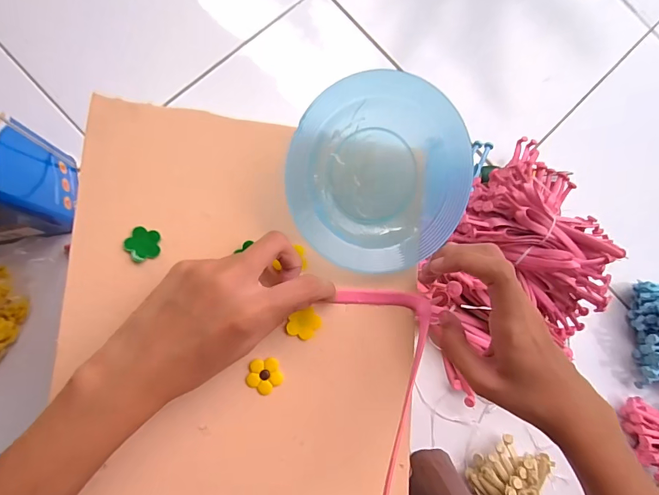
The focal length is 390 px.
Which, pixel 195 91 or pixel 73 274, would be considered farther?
pixel 195 91

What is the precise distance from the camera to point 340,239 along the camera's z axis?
265mm

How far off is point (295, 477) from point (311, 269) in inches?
5.41

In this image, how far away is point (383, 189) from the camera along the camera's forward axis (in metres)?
0.281

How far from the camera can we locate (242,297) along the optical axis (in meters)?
0.215

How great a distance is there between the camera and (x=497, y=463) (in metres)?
0.486

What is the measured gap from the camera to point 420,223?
0.942 feet

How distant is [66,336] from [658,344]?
26.24 inches

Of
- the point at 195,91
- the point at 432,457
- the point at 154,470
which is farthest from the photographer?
the point at 195,91

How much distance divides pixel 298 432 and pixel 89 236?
19.2 cm

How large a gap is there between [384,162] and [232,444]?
0.218 meters

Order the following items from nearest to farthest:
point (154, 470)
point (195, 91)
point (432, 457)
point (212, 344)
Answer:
1. point (212, 344)
2. point (154, 470)
3. point (432, 457)
4. point (195, 91)

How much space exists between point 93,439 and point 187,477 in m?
0.075

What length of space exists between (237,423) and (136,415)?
70mm

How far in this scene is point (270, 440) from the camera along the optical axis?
10.13 inches

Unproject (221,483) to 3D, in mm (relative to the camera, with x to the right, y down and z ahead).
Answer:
(-70, 153, 252)

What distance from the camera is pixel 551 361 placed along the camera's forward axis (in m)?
0.234

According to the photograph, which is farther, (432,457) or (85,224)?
(432,457)

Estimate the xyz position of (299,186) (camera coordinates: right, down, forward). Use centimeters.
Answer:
(-1.9, -3.9, 24.9)

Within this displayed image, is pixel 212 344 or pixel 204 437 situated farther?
pixel 204 437

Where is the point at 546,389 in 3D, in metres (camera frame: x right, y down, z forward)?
(0.129, 0.084, 0.229)

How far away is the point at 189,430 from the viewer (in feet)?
0.835

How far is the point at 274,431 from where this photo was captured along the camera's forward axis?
258mm
